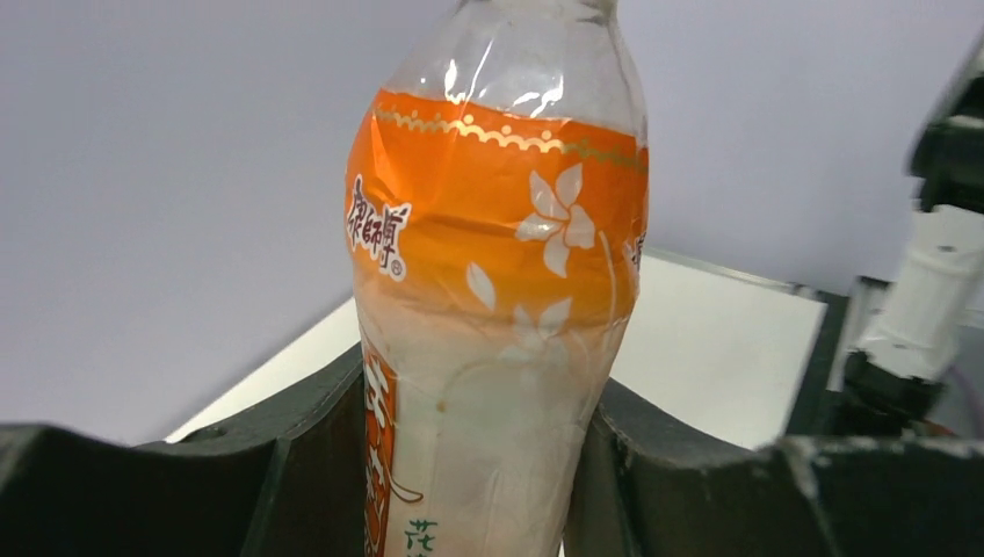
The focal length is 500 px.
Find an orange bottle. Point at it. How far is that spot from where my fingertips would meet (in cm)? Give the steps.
Where the fingertips would meet: at (471, 342), depth ≈ 14.9 cm
Orange bottle: at (497, 174), depth ≈ 6.8 cm
Ahead = object depth − fingertip depth = 6.8 − 14.9 = -8.1 cm
Right of the fingertips ≈ 0.6 cm
Down from the fingertips ≈ -3.2 cm
Total distance = √(ahead² + right² + down²) = √((-8.1)² + 0.6² + (-3.2)²) = 8.7 cm
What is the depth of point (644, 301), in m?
0.820
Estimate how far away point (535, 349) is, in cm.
7.5
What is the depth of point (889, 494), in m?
0.032
